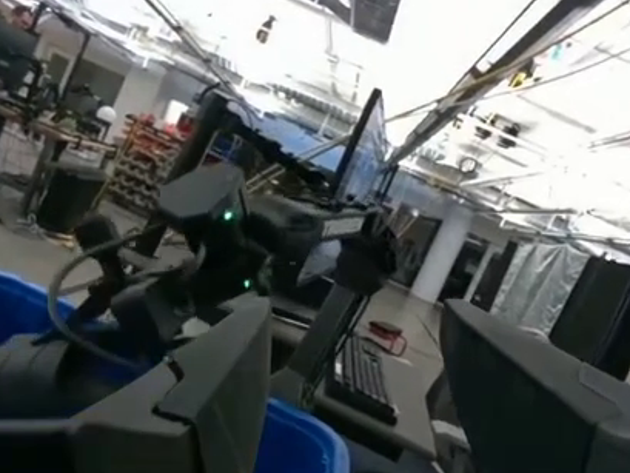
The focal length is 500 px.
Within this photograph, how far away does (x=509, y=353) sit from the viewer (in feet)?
0.26

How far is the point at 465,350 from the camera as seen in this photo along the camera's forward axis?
92 millimetres

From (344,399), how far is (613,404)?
0.93 m

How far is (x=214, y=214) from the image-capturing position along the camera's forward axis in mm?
405

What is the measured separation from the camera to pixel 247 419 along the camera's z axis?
0.08 m

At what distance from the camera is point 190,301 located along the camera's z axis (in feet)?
1.44

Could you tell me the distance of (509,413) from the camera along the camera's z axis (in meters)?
0.08

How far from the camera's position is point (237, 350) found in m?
0.08

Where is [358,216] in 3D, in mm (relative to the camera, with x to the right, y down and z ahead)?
(53, -25, 621)

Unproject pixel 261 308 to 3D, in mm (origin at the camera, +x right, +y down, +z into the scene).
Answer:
(-11, 14, 99)

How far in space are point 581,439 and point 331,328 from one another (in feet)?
2.14

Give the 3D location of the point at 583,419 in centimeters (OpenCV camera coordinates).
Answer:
(3.2, 2.2, 6.0)

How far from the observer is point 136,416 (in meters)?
0.06

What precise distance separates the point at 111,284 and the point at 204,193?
11.3 centimetres

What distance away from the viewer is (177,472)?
54 mm

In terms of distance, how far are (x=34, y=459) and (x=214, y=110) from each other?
1057 millimetres

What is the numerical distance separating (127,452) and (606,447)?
0.05 metres
